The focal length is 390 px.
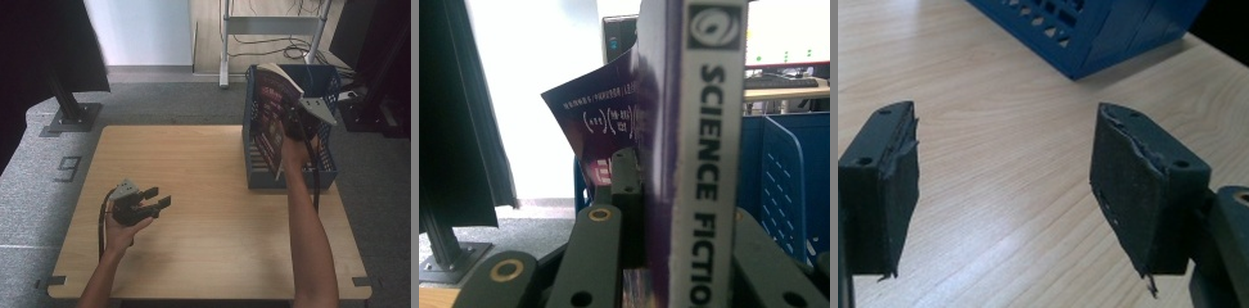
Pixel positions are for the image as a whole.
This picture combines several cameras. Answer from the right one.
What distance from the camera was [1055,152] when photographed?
297mm

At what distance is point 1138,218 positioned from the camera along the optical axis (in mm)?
90

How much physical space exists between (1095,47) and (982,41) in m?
0.11

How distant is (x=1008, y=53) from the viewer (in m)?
0.38

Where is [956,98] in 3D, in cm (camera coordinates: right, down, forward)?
(-7.1, -4.5, 30.2)

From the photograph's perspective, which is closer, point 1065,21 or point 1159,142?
point 1159,142

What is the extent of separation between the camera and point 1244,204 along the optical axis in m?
0.08

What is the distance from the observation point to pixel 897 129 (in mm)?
90

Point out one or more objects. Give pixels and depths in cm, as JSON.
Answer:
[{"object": "blue rack", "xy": [1067, 1], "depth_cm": 35.5}]

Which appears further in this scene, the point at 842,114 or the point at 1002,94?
the point at 1002,94

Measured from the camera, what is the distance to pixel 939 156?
0.835ft

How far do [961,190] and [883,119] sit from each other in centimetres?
15.4

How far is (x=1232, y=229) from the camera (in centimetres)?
7.0

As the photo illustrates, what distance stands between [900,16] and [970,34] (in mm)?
71

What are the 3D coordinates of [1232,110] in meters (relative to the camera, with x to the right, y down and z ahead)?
(0.195, -0.046, 0.438)

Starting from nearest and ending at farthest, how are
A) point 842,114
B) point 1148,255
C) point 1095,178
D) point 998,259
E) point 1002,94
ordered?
point 1148,255 → point 1095,178 → point 998,259 → point 842,114 → point 1002,94

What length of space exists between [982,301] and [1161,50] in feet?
1.30

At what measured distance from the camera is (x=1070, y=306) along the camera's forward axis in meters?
0.21
